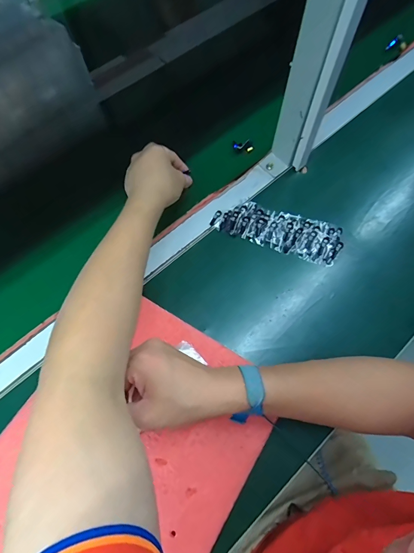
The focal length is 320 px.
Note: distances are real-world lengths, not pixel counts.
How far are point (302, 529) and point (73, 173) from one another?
33.40 inches

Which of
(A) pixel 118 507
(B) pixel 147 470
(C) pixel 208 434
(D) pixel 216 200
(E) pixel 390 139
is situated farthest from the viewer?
(E) pixel 390 139

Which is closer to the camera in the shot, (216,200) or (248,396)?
(248,396)

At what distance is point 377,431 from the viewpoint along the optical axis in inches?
13.46

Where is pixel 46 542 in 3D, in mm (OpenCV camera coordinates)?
(-82, 136, 163)

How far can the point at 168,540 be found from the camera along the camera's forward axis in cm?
33.0

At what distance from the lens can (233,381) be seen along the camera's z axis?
1.078ft

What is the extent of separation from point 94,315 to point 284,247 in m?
0.30

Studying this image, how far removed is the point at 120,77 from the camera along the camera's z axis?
2.209 feet

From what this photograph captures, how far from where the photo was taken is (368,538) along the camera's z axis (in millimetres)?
285

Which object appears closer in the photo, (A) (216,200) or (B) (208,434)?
(B) (208,434)

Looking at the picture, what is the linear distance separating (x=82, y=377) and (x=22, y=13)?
52.6 centimetres

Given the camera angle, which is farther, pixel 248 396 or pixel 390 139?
pixel 390 139

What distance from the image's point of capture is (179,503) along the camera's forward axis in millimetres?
344

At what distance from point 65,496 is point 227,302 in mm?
306

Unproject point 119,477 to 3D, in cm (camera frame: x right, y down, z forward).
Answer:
(-5.4, 12.3, 19.5)

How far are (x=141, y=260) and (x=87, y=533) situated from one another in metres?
0.24

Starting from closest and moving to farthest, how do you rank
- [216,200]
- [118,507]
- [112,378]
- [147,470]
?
[118,507] → [147,470] → [112,378] → [216,200]

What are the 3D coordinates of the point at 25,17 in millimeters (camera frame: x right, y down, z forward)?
(-259, -368, 453)

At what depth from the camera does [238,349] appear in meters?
0.42

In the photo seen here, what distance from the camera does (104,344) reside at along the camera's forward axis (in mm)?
265

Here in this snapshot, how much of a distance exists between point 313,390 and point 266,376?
51 mm

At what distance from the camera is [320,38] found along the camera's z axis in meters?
0.36
